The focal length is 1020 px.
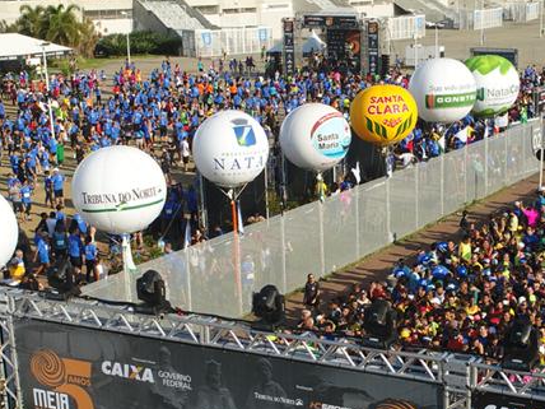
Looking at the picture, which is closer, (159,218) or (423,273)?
(423,273)

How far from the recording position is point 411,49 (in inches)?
2476

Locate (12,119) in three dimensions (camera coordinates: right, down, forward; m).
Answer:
(-11.18, -3.60, 45.72)

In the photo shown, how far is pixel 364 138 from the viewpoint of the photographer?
2815 cm

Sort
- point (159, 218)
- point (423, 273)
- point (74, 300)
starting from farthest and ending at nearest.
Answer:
1. point (159, 218)
2. point (423, 273)
3. point (74, 300)

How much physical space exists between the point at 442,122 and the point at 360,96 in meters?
4.10

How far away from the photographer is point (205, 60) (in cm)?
6888

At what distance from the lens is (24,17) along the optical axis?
65.8 meters

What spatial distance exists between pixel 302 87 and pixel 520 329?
3737 cm

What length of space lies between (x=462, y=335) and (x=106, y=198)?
7.37 meters

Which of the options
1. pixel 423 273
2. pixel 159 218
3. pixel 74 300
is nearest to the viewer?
pixel 74 300

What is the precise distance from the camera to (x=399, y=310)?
18.0m

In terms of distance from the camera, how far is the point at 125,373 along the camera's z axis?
33.6 ft

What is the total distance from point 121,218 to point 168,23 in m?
55.7

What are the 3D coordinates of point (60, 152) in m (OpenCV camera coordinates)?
(-7.13, -1.71, 35.61)

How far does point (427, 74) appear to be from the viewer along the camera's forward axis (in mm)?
29747

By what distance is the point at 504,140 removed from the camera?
107 feet

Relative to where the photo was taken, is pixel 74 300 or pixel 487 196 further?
pixel 487 196

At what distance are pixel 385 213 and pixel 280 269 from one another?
4.66m

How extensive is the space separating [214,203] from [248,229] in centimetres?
547

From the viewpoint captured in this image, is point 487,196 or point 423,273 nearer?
point 423,273

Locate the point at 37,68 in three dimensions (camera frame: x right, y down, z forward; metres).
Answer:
(-12.66, -7.30, 57.58)

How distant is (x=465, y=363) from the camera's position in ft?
26.4
